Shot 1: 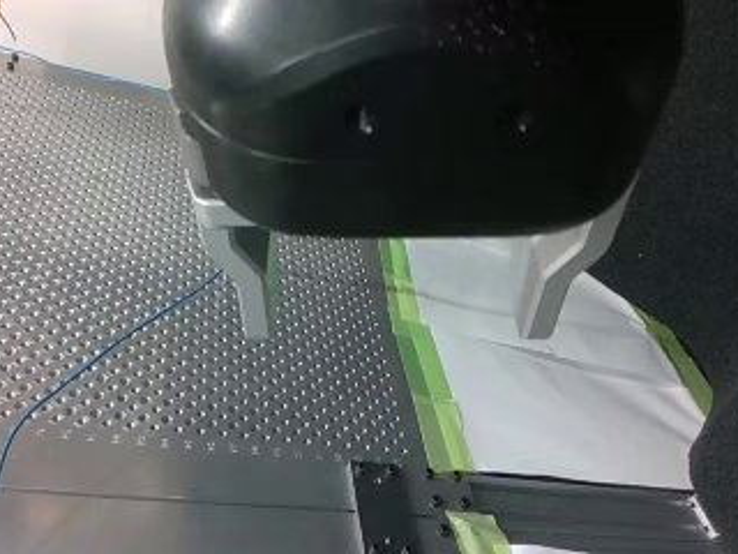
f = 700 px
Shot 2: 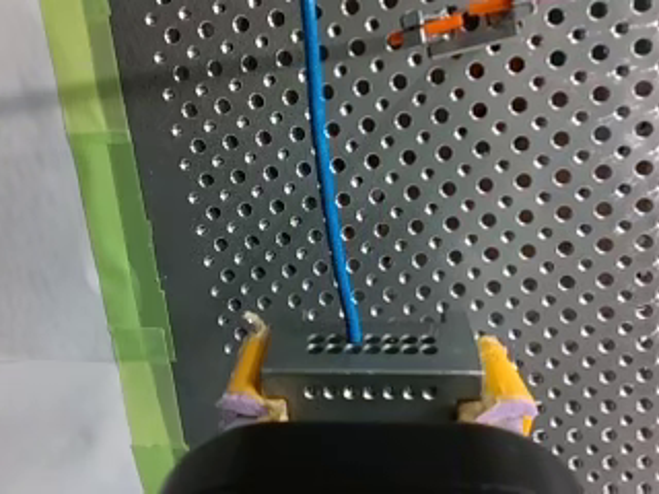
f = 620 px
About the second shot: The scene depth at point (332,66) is 33.5 cm.
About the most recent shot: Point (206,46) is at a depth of 34.6 cm.
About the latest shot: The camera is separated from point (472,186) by 33.7 cm.
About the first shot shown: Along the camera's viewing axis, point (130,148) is 92.7 cm out.
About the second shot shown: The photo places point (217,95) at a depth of 35.4 cm.
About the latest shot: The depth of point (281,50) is 33.8 cm.
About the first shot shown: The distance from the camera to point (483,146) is 9.1 cm.
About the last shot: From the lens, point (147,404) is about 43.3 cm away.
